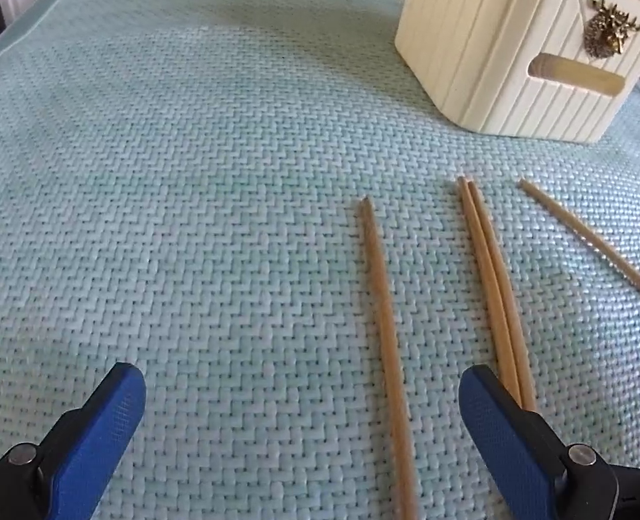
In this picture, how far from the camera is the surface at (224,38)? approximately 263 mm
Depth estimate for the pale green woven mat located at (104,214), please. approximately 168 mm
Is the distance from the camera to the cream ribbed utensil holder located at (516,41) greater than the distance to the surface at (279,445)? yes
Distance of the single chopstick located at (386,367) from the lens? approximately 146 mm
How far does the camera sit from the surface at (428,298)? approximately 168 mm
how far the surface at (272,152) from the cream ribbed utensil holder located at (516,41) approximately 146 mm
